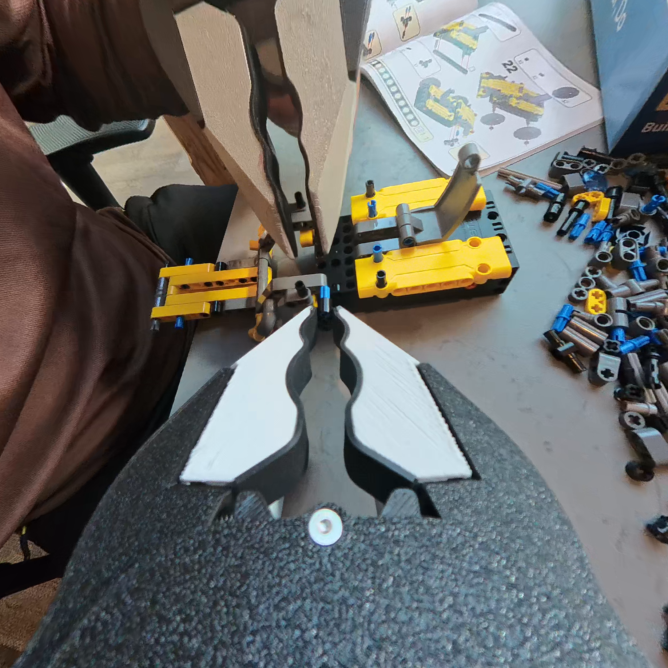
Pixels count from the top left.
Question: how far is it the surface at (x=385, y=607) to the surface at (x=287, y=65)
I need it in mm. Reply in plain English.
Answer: About 164 mm, straight-line.

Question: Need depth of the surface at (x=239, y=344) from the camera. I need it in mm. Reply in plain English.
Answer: Its depth is about 192 mm.

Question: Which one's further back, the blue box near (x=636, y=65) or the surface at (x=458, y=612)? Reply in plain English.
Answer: Farther: the blue box near (x=636, y=65)

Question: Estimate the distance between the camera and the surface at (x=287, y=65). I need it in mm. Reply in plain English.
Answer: Its depth is about 115 mm.

